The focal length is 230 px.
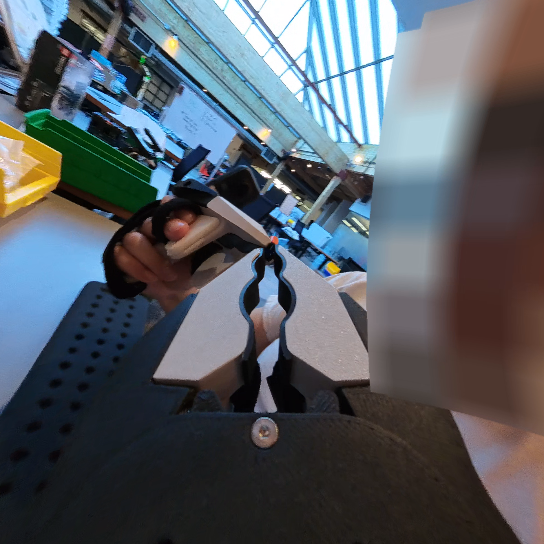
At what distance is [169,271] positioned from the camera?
0.670ft

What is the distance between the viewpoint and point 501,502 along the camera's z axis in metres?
0.17

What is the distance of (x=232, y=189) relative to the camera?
0.28 m

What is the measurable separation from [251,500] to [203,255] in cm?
18.6

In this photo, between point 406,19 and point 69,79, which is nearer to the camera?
point 69,79

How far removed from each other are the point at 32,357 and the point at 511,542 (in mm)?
378

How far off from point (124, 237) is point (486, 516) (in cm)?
24.2

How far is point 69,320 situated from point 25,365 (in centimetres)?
6.2

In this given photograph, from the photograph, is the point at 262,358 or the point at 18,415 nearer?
the point at 18,415

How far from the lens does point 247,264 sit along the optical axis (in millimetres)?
115

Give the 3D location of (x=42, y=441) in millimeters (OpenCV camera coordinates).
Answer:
(-192, 142, 196)

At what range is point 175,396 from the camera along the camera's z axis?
61mm

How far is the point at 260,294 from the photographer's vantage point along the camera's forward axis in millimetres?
2868

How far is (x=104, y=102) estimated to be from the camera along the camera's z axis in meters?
1.49

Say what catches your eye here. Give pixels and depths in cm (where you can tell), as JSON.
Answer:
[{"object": "yellow bin", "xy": [26, 175]}, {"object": "white desk", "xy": [38, 262], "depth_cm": 36.3}, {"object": "green bin", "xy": [92, 163], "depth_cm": 56.8}]

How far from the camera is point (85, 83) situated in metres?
0.98

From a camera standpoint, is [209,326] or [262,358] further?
[262,358]

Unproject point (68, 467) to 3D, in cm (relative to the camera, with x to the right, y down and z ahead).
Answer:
(-4.2, 4.1, 4.9)
